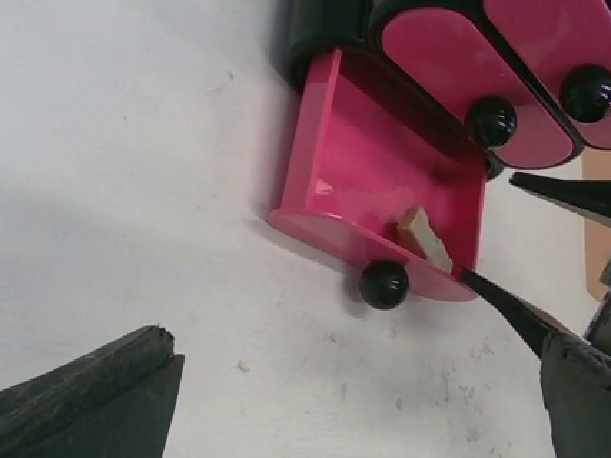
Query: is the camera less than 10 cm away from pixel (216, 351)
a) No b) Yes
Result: a
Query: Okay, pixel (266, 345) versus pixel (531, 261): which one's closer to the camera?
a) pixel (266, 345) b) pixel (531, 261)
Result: a
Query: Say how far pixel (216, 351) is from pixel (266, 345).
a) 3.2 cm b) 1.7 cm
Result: a
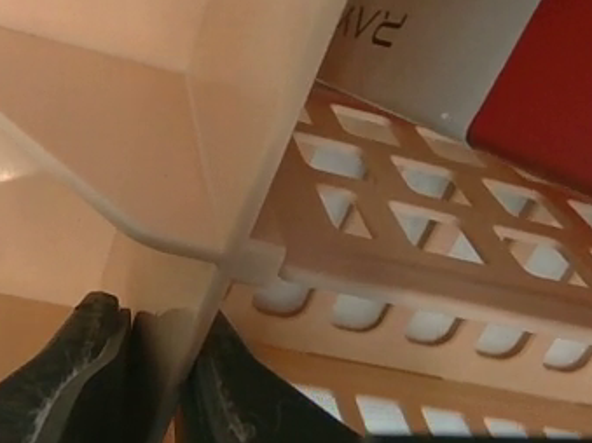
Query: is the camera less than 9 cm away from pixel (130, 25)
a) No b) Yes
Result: a
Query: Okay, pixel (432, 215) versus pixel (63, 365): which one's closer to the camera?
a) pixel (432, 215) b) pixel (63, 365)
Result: b
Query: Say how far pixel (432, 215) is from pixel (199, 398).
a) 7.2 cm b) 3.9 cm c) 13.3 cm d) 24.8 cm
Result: a
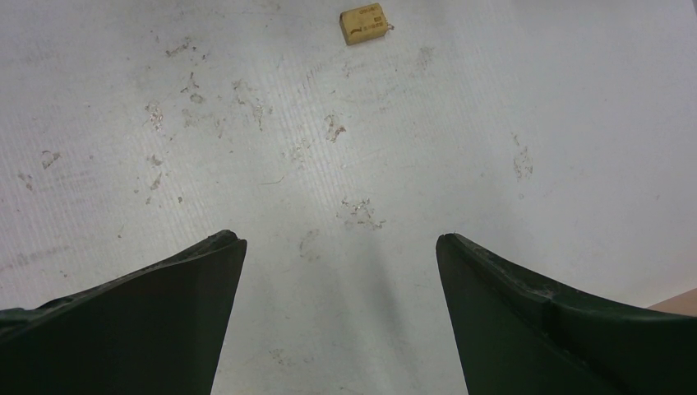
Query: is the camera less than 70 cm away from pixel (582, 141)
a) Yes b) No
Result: a
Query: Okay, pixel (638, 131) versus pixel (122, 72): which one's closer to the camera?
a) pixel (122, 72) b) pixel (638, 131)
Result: a
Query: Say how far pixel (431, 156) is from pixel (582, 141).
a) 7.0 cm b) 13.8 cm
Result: b
